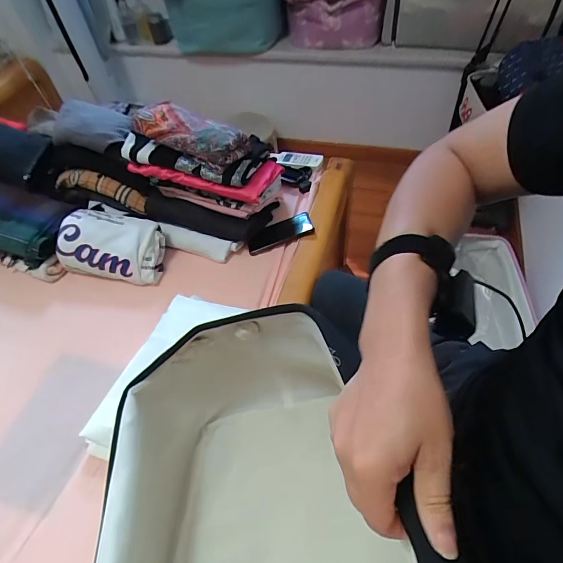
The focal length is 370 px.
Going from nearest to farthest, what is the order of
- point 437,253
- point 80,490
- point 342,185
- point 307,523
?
point 437,253 → point 307,523 → point 80,490 → point 342,185

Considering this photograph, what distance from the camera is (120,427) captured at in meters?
0.48

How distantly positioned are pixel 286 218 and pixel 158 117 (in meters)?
0.37

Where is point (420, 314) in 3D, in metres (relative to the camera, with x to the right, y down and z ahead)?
(0.104, 0.025, 0.278)

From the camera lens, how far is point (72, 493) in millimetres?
600

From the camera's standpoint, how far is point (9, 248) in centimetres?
86.7

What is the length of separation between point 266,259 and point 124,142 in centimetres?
42.3

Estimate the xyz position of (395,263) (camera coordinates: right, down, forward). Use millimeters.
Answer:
(96, -15, 312)

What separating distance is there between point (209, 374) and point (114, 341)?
0.976 feet

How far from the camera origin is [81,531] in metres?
0.57

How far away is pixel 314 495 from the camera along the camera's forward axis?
0.51m

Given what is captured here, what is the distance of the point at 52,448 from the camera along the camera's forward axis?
2.181 feet

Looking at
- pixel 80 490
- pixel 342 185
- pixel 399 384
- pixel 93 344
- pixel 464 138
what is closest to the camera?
pixel 399 384

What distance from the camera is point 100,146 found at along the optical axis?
0.83 meters

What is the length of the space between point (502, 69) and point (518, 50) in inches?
2.34

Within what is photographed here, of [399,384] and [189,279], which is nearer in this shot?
[399,384]

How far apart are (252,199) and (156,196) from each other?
0.26 metres

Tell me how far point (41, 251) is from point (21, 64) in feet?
4.49

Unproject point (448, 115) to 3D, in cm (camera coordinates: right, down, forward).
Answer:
(86.5, -86.2, 191.6)

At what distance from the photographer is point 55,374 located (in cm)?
75.6

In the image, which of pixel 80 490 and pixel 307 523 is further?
pixel 80 490

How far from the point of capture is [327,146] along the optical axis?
1872 mm

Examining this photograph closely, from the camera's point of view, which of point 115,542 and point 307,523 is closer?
point 115,542
